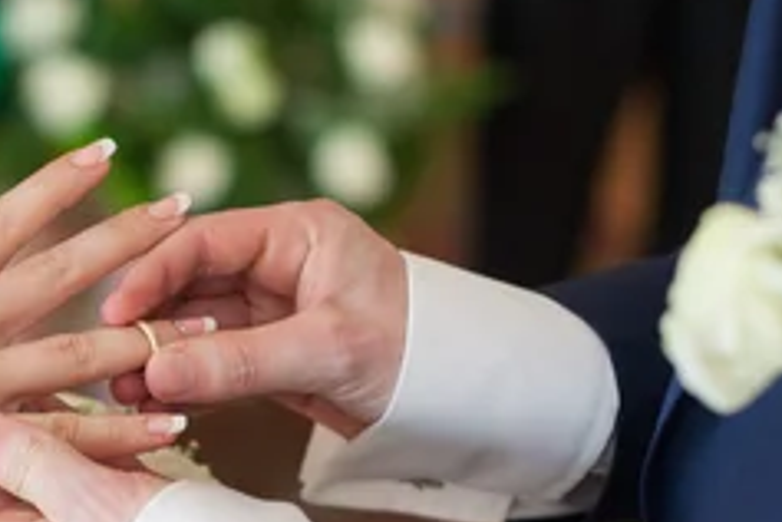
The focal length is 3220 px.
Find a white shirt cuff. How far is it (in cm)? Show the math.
Pixel: (480, 411)
Opposite edges: (308, 500), (598, 341)
Size in pixels = √((598 − 308)² + (500 − 341)²) = 331 px
Actual size ≈ 13.0 cm
Distance from the camera = focal length × actual size ÷ size in pixels = 3220 × 13.0 ÷ 331 = 126.5 cm
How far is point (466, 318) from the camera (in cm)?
125.4
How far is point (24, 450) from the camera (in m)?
1.134
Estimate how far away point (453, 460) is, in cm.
127.2
